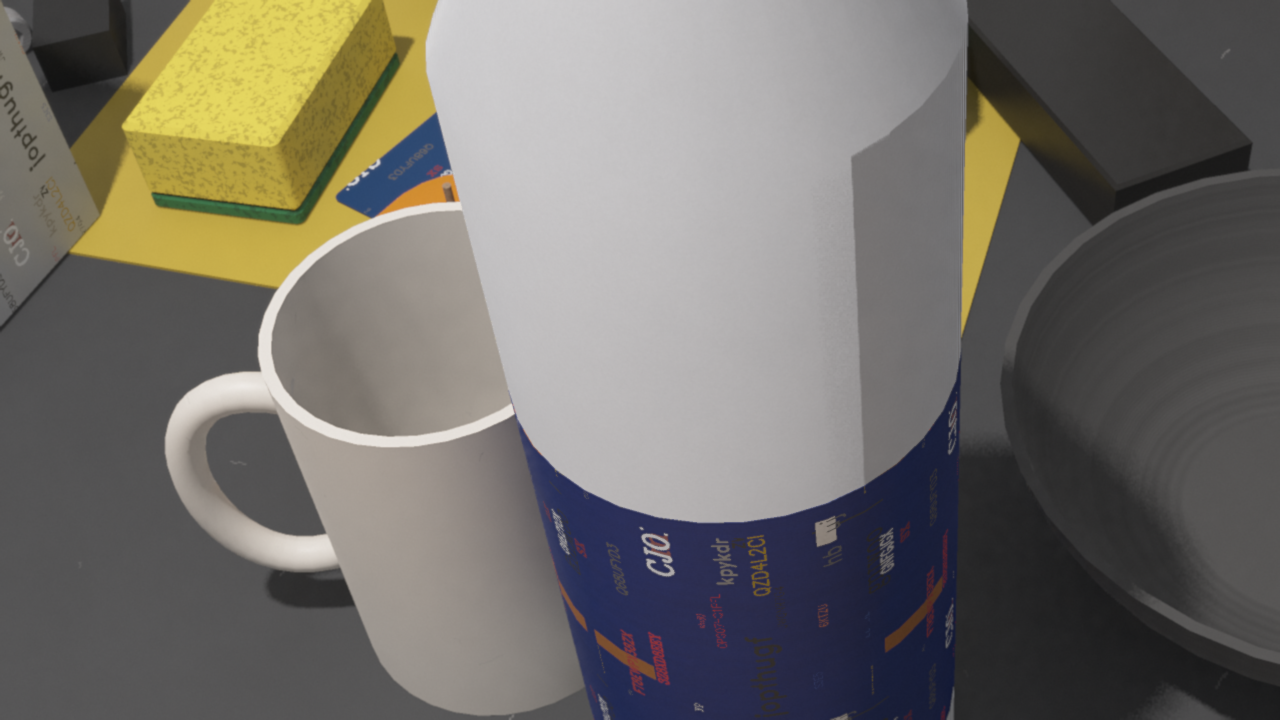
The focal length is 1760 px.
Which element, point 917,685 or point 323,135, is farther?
point 323,135

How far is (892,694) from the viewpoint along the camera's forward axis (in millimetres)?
370

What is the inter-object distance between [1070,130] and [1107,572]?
19.5cm

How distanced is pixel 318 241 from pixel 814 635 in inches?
12.61

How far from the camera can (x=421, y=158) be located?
633 millimetres

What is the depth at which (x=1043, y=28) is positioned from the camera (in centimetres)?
60.2

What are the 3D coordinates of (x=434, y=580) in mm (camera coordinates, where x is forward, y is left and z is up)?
(429, 50, -54)

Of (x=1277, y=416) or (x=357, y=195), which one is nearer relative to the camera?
(x=1277, y=416)

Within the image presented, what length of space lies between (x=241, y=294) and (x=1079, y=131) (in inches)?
11.14

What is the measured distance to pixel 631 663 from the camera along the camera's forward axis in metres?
0.360

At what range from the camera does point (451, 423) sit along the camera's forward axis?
50.1cm

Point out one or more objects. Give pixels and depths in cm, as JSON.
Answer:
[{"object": "sponge", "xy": [262, 105], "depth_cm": 60.4}]

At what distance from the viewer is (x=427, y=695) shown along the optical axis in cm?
47.4

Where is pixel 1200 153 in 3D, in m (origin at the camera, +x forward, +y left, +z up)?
(0.551, -0.175, 0.065)

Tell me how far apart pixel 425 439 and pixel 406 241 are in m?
0.076

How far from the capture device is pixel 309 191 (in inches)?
24.40

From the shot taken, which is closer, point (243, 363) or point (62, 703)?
point (62, 703)

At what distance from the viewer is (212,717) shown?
1.585ft
